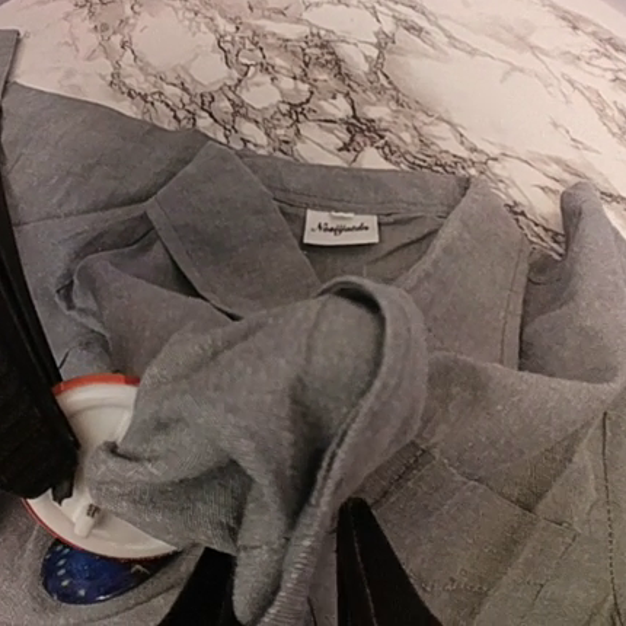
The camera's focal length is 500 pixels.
- Gripper needs to go left or right to reach the collar at (217, 219)?
1: right
2: left
- 2
- Homework: given the wrist camera view, must the robot's hand move up or down to point directly at the collar at (217, 219)?
1: down
2: up
- 2
- My fingers vs the white label at (328, 226): how far apart, left to right?
1: 0.020 meters to the right
2: 0.020 meters to the left
- 1
